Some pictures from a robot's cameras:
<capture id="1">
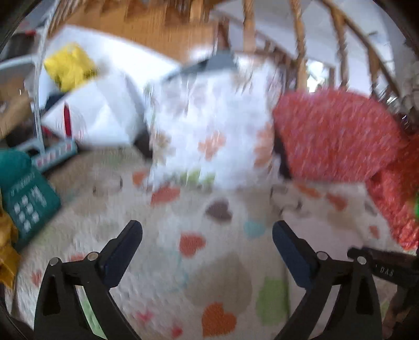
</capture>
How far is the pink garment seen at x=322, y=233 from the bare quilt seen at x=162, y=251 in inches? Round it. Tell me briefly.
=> 13 inches
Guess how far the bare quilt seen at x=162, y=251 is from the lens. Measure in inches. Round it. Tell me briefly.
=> 11 inches.
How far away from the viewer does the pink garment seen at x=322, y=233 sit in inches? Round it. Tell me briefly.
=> Maybe 10 inches.
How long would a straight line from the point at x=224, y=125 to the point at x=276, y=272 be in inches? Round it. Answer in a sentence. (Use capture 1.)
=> That's roughly 15 inches.
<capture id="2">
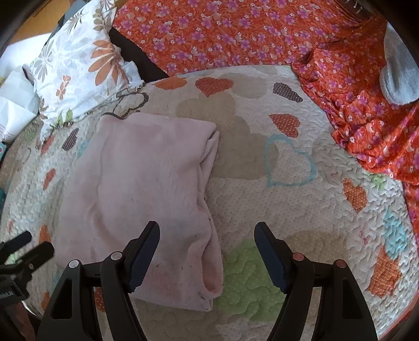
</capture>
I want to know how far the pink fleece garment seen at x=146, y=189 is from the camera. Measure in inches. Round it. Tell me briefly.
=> Around 6 inches.
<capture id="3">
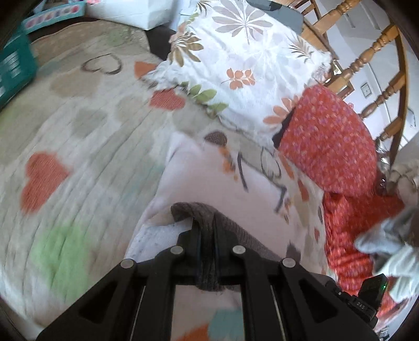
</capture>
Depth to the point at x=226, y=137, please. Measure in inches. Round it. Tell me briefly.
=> About 16 inches.
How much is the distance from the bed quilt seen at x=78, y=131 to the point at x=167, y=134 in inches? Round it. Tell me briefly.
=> Around 7 inches, point to point.
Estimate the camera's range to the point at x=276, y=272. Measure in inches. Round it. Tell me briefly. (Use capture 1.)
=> 9 inches, roughly.
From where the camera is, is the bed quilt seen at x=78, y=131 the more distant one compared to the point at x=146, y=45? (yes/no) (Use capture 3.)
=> No.
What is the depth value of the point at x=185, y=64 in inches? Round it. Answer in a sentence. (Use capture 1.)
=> That's 22 inches.
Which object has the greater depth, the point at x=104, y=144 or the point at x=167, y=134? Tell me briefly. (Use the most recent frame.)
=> Looks like the point at x=167, y=134.
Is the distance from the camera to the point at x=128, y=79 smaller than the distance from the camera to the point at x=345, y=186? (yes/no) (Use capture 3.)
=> Yes.
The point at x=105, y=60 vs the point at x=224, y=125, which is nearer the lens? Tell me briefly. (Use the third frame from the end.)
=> the point at x=224, y=125
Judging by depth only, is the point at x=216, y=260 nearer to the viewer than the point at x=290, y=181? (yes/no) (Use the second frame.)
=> Yes.
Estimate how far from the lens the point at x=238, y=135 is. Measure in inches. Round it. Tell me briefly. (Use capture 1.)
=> Somewhere near 17 inches.
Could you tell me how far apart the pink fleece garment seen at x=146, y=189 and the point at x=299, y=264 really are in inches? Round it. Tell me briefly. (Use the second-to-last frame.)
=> ~6 inches
